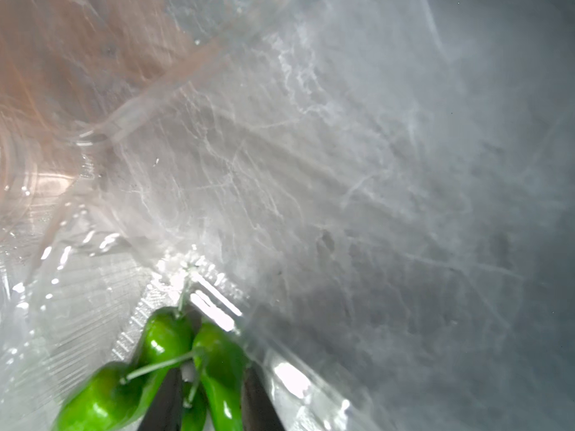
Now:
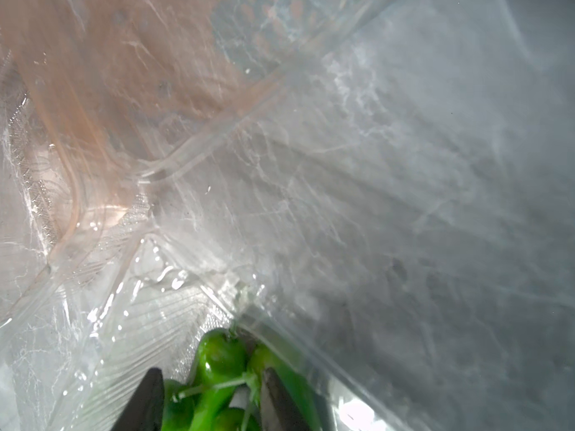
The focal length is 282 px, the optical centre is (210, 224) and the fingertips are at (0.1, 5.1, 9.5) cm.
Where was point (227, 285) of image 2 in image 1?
[166, 255]
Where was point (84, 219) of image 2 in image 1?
[14, 183]
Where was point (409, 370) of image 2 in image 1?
[332, 330]
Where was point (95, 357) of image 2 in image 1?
[24, 327]
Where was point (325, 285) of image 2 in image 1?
[264, 255]
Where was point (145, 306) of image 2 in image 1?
[79, 275]
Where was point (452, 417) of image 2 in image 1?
[364, 368]
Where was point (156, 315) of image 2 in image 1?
[93, 285]
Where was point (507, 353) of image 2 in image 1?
[410, 311]
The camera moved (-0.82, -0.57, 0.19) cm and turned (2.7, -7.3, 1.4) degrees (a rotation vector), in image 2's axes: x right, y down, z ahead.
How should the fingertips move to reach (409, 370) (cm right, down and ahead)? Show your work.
Match in image 1: (332, 330)
Lens distortion: small
With the camera's turn undone = (332, 330) rotated by (-2.7, 7.3, -1.4) degrees = (383, 350)
Disparity in x = 383 − 409 = -26 px
Pixels from centre = 383 − 210 = 173 px
Depth = (focal length × move right − pixels from centre × move ahead) ÷ disparity = (282 × (-0.82) − 173 × 0.19) ÷ (-26) = (-231.24 − 32.87) ÷ (-26) = -264.11 ÷ (-26) = 10.2 cm
Right of the camera ≈ 7.2 cm
Down from the camera ≈ 5.0 cm
Offset = (right, down, depth) − fingertips = (7.2, 5.0, 10.2) − (0.1, 5.1, 9.5) = (7.1, -0.1, 0.7) cm
If I closed now, would that point be between the fingertips? no
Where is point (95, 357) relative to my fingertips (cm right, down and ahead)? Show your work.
Match in image 1: (24, 327)
Lens distortion: small, but non-square pixels can throw off triangulation
Depth by eye ≈ 18.7 cm
Right of the camera ≈ -7.7 cm
Down from the camera ≈ 8.2 cm
Offset = (right, down, depth) − fingertips = (-7.7, 8.2, 18.7) − (0.1, 5.1, 9.5) = (-7.8, 3.1, 9.2) cm
If I closed now, would that point be between the fingertips? no
